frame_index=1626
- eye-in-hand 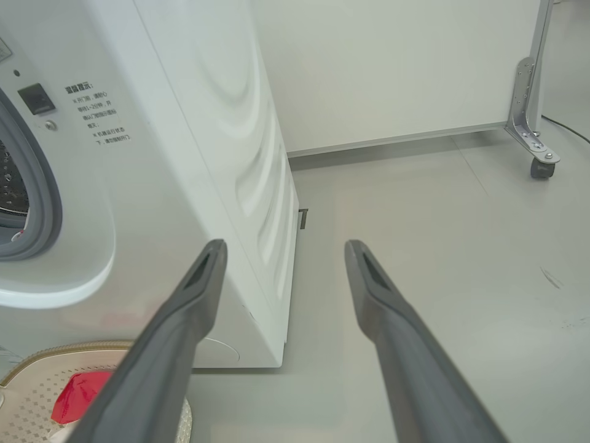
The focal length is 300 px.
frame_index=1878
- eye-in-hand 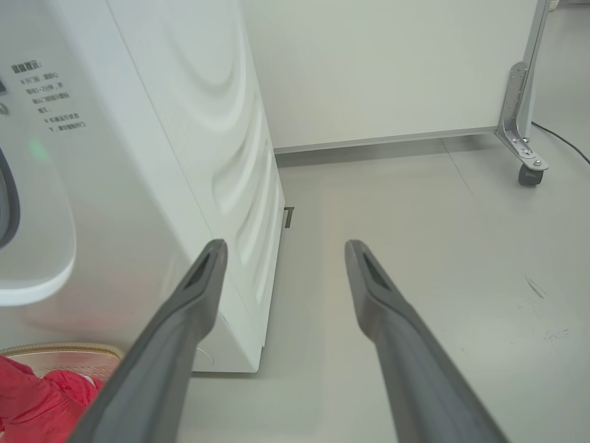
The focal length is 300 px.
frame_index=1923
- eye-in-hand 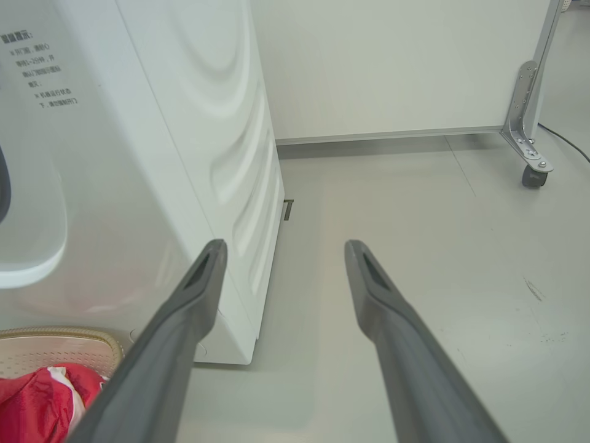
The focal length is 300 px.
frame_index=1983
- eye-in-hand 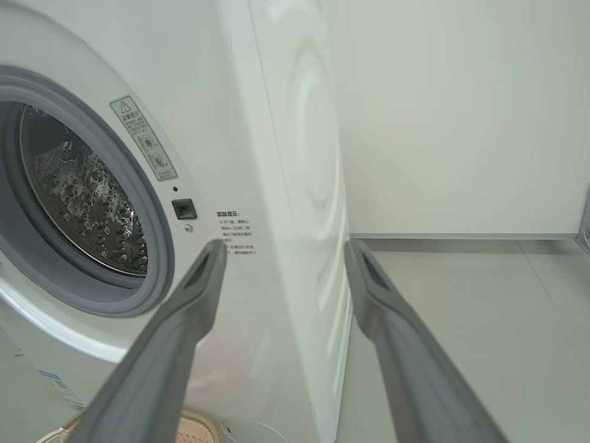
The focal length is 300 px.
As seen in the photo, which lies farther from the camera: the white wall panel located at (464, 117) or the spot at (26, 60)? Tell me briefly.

The white wall panel located at (464, 117), I'd say.

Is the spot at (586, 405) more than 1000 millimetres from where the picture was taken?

Nope

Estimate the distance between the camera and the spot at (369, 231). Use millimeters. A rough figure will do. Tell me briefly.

The camera is 928 millimetres from the spot at (369, 231).

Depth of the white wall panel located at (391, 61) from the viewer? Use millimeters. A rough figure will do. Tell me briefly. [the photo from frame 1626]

I'd estimate 755 millimetres.

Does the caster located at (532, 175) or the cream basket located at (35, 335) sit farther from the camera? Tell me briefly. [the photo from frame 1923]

The caster is further away.

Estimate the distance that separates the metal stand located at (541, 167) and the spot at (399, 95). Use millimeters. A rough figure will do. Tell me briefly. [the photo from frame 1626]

360 millimetres

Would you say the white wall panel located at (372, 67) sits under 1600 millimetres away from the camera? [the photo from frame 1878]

Yep

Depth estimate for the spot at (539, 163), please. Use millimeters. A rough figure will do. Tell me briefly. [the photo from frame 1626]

705 millimetres, roughly.

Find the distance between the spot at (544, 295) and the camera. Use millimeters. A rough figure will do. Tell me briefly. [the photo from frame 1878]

505 millimetres.

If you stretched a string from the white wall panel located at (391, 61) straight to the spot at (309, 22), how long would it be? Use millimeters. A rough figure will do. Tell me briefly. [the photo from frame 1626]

My estimate is 213 millimetres.

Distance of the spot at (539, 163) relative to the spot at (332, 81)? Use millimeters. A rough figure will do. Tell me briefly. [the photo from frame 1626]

Approximately 508 millimetres.

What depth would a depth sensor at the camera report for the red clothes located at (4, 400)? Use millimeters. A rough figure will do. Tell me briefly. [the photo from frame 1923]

I'd say 312 millimetres.

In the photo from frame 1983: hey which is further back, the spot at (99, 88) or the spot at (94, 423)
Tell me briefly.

My answer is the spot at (99, 88).

